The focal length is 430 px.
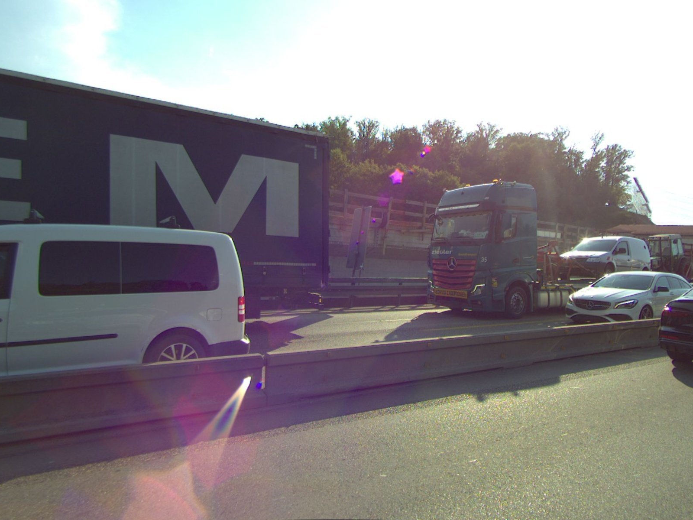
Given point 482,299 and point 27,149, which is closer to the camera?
point 27,149

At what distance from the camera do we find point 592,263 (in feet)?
50.3

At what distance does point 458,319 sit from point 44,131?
9.42 metres

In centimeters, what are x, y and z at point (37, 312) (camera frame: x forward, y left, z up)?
(401, 295, -48)

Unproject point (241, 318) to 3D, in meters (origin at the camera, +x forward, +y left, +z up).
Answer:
(5.09, 1.26, -0.67)

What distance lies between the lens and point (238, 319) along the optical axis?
5061 millimetres

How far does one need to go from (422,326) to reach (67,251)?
7235mm

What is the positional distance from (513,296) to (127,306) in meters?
10.5

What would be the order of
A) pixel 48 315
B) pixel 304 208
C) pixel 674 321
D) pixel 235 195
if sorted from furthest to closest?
pixel 304 208 > pixel 235 195 > pixel 674 321 > pixel 48 315

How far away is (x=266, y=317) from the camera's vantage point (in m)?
5.35

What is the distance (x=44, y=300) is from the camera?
13.3 ft

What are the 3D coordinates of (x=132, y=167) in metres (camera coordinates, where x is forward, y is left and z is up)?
(7.11, 3.61, 1.49)

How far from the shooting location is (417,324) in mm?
10012

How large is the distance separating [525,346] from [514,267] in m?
5.97

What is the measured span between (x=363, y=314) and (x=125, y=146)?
6.85 m

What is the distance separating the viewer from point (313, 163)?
29.5ft

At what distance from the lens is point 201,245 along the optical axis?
198 inches

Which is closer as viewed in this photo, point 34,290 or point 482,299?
point 34,290

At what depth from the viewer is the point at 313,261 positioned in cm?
905

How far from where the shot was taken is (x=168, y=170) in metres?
7.43

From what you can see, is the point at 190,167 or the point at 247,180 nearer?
the point at 190,167

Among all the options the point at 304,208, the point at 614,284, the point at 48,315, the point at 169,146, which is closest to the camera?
the point at 48,315

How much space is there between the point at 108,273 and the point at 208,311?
3.60 feet
